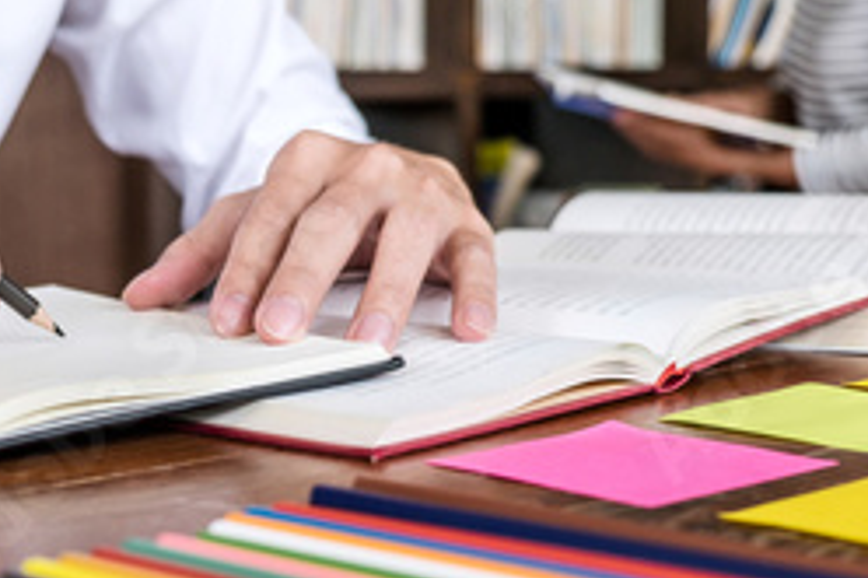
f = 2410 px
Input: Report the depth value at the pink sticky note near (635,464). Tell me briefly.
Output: Looks like 0.573 m.
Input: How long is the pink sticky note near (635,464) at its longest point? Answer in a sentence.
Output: It comes to about 0.095 m.
